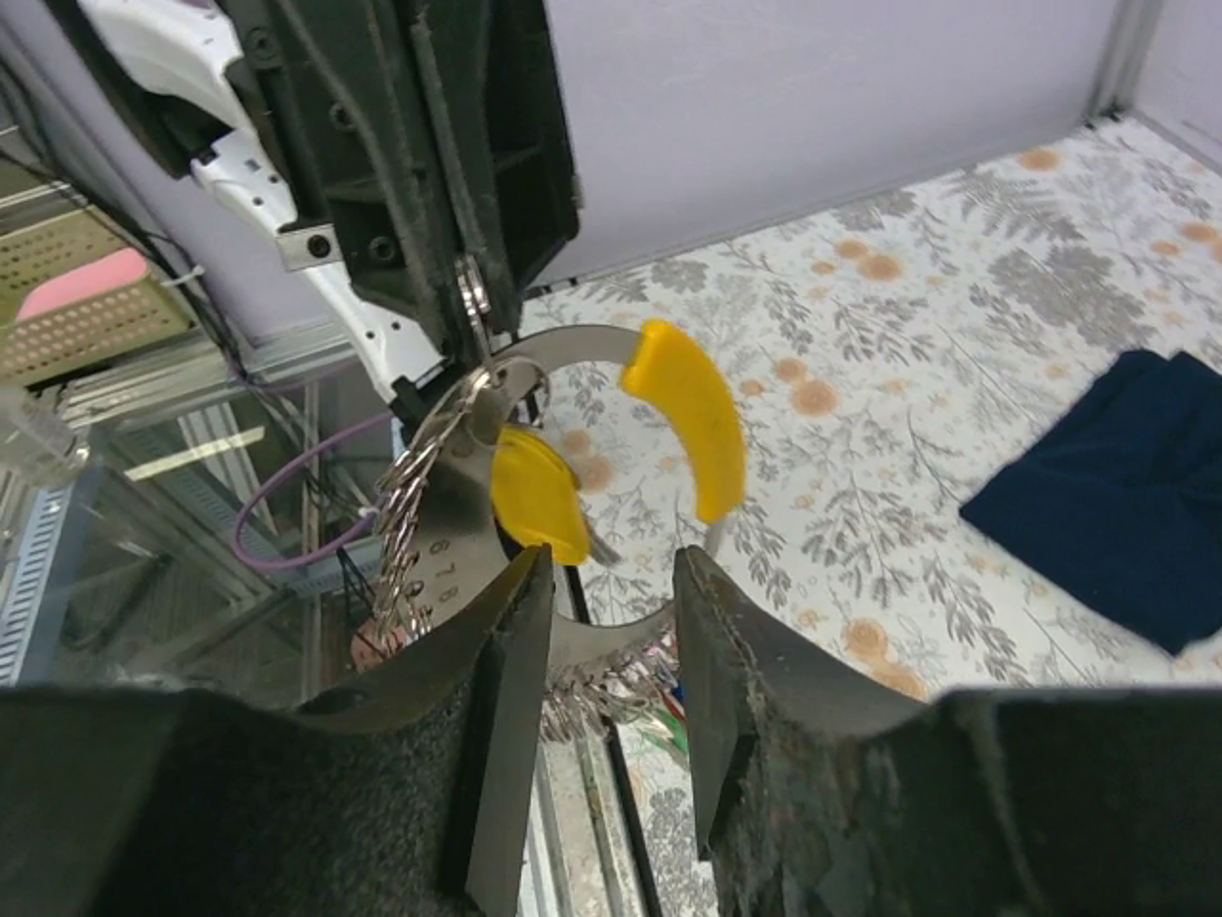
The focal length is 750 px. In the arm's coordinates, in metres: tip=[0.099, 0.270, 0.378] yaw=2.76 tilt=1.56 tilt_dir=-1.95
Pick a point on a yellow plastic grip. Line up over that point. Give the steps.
Yellow plastic grip: pixel (537, 505)
Spot straight below the gripper: (737, 895)
Gap right in the picture ≈ -0.012 m
Gap up in the picture ≈ 0.002 m
Picture right, in the arm's axes = (cos(yaw), sin(yaw)) = (cos(2.76), sin(2.76)) = (-0.928, 0.372)
Picture up, in the arm's axes = (-sin(yaw), cos(yaw)) = (-0.372, -0.928)
Move = gap right * picture right + gap up * picture up = -0.012 * (-0.928, 0.372) + 0.002 * (-0.372, -0.928) = (0.010, -0.006) m
Goal = tip + move = (0.099, 0.270) + (0.010, -0.006) = (0.109, 0.264) m
Distance to move = sqrt(0.010^2 + (-0.006)^2) = 0.012 m
Lined up before moving (within 0.02 m)? 0.012 < 0.02, so yes
